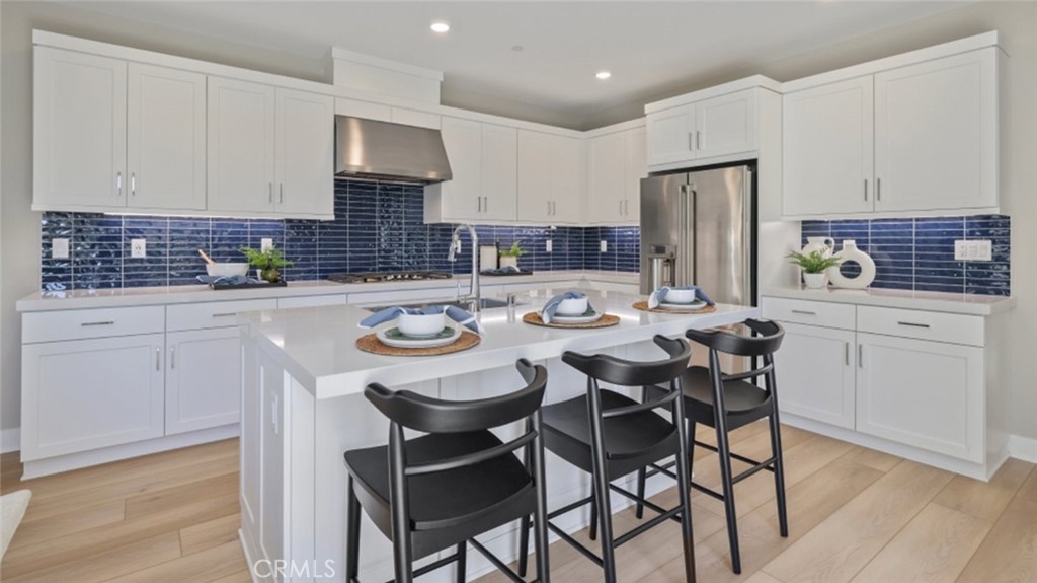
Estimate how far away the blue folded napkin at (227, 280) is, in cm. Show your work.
Edges: (197, 279), (258, 280)
Physical size ≈ 38.0 cm
Size in pixels = √((258 - 197)² + (280 - 279)²) = 61 px
Focal length ≈ 540 px
Distance from the camera = focal length × physical size / size in pixels = 540 × 38.0 / 61 = 336.4 cm
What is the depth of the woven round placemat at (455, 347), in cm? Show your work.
Edges: (355, 346), (479, 343)
Physical size ≈ 34.3 cm
Size in pixels = √((479 - 355)² + (346 - 343)²) = 124 px
Distance from the camera = focal length × physical size / size in pixels = 540 × 34.3 / 124 = 149.4 cm
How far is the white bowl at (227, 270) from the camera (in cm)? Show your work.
Edges: (205, 269), (249, 269)
Physical size ≈ 28.2 cm
Size in pixels = 249 - 205 = 44 px
Distance from the camera = focal length × physical size / size in pixels = 540 × 28.2 / 44 = 346.1 cm
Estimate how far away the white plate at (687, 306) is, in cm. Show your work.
Edges: (657, 308), (710, 305)
Physical size ≈ 21.8 cm
Size in pixels = √((710 - 657)² + (308 - 305)²) = 53 px
Distance from the camera = focal length × physical size / size in pixels = 540 × 21.8 / 53 = 222.1 cm
